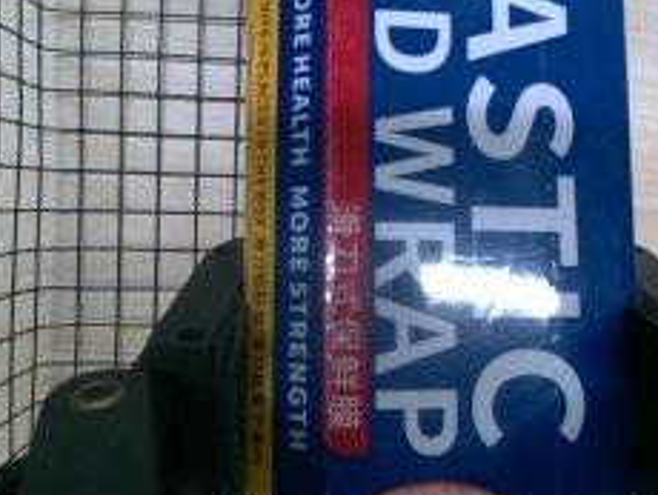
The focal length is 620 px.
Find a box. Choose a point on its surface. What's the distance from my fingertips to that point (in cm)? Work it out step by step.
Where the fingertips would meet: pixel (413, 282), depth: about 11.4 cm
Box: pixel (442, 233), depth: about 7.8 cm
Forward = object depth - fingertip depth = 7.8 - 11.4 = -3.6 cm
Right of the fingertips: about 0.1 cm
Down from the fingertips: about -0.8 cm
Straight-line distance = sqrt(forward^2 + right^2 + down^2) = sqrt((-3.6)^2 + 0.1^2 + (-0.8)^2) = 3.7 cm
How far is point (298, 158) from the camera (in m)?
0.08
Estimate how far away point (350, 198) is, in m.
0.08
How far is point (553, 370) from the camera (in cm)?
7.7
